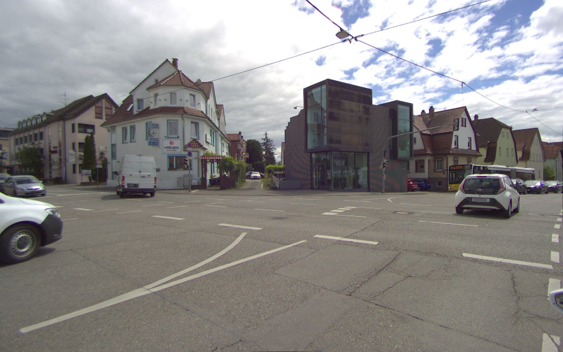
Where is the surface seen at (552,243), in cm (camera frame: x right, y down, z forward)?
(545, 127, 584)

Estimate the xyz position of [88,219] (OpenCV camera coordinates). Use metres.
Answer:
(-5.79, 1.17, 8.58)

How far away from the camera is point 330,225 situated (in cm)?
749

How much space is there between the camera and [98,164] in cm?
4096

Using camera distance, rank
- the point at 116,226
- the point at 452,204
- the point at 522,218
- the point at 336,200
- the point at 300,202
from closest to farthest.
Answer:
the point at 116,226 → the point at 522,218 → the point at 452,204 → the point at 300,202 → the point at 336,200

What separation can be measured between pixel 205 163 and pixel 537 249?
101 feet

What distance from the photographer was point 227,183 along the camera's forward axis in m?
29.7

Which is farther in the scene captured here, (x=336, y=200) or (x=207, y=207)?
(x=336, y=200)

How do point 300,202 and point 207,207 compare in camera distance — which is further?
point 300,202

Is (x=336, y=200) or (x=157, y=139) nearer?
(x=336, y=200)

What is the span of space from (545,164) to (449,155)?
3894 centimetres

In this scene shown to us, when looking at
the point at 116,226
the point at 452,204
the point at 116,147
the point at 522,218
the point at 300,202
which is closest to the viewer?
the point at 116,226

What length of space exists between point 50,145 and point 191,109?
1342 inches

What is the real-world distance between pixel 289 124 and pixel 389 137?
37.0 ft

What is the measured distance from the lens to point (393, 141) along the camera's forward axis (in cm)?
3164

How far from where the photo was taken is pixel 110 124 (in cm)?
3441

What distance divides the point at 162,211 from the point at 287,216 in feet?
14.9

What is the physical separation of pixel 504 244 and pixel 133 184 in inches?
684

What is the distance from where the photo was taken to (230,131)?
71807 millimetres

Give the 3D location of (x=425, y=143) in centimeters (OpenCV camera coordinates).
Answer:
(1890, -444, 3857)

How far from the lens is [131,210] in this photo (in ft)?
34.8

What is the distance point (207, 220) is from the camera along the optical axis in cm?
853

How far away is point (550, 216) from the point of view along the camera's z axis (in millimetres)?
9128
